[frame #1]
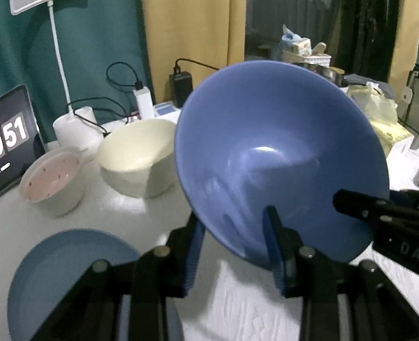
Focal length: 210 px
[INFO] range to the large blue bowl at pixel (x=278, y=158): 0.197 meters
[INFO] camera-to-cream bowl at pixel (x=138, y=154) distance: 0.309 meters
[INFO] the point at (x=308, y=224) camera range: 0.158 meters
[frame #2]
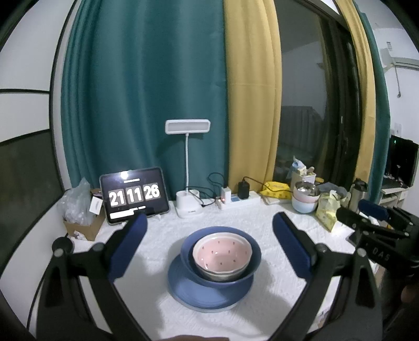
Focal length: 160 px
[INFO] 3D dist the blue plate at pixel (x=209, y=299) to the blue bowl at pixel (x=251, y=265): 0.118 meters
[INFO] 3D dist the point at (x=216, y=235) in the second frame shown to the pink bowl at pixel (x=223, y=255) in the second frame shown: 0.054 meters
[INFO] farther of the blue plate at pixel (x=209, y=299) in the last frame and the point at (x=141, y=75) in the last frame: The point at (x=141, y=75) in the last frame
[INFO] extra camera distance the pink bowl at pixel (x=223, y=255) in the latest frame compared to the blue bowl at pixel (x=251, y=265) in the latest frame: 0.064 meters
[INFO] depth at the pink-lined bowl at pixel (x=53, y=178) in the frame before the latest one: 0.277 meters
